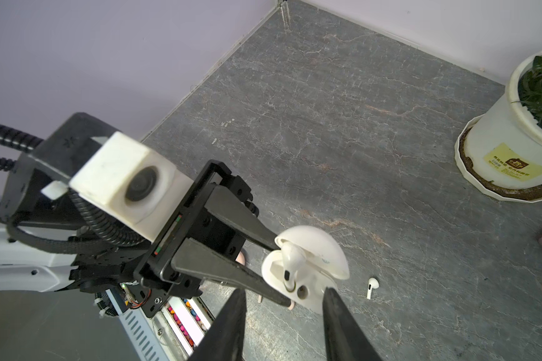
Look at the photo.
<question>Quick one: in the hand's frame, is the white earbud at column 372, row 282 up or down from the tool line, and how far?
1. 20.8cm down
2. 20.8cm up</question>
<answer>1</answer>
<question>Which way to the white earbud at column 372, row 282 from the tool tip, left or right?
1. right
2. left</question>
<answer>1</answer>
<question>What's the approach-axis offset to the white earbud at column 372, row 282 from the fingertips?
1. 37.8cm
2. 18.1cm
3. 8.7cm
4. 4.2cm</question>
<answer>2</answer>
